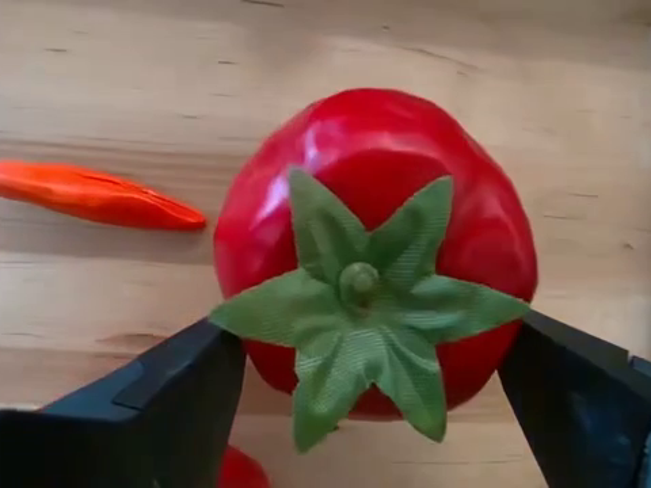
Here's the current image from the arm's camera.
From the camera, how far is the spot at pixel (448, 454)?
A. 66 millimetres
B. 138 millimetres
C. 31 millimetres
B. 138 millimetres
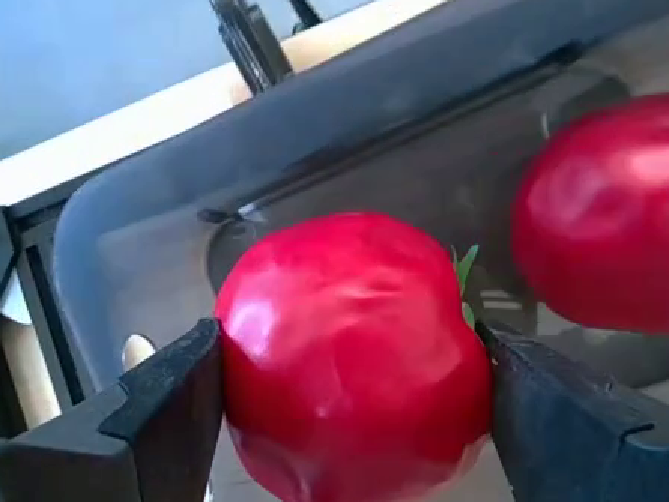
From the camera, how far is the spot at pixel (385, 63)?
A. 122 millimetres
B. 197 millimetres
A. 122 millimetres
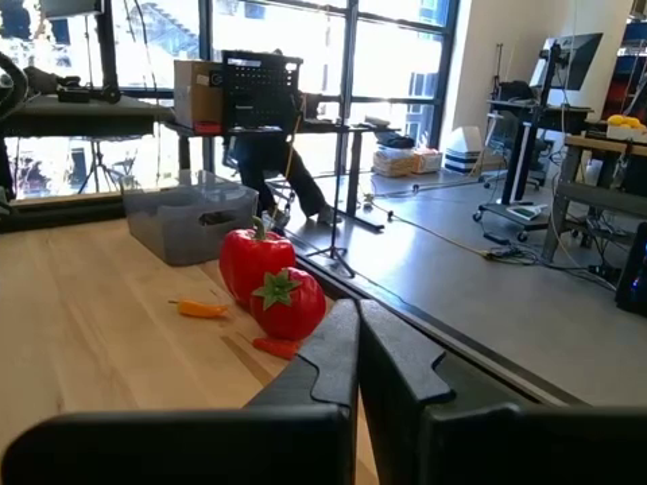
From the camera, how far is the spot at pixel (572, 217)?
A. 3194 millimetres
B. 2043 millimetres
A. 3194 millimetres
